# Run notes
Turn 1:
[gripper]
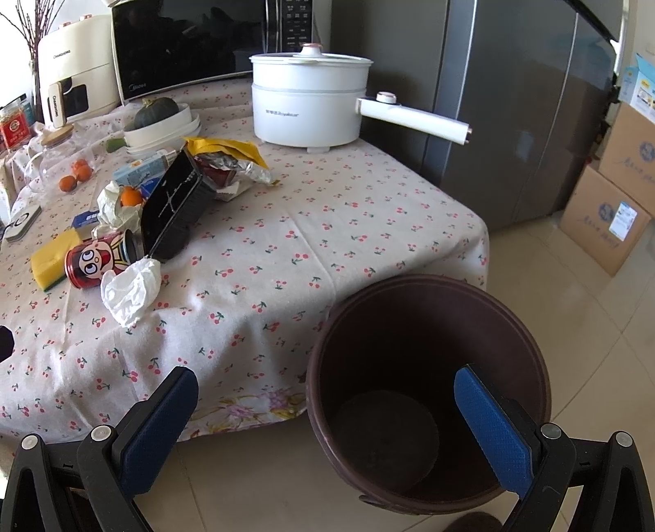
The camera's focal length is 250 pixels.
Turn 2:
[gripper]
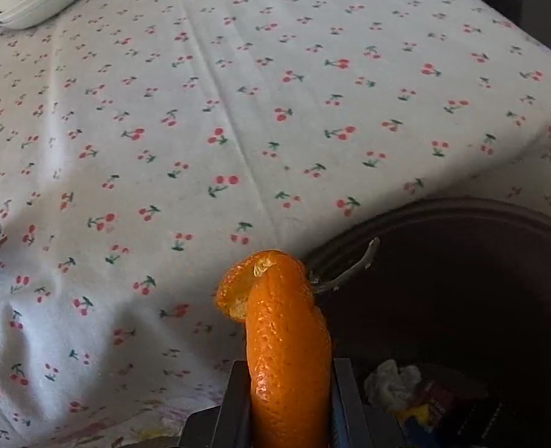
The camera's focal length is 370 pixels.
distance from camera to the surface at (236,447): 0.080 m.
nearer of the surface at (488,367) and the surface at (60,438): The surface at (60,438).
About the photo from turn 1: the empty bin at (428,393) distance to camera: 0.445 m.
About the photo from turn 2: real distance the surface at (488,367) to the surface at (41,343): 0.386 m.
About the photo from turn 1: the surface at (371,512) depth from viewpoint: 0.349 m.
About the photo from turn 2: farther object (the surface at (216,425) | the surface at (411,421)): The surface at (411,421).
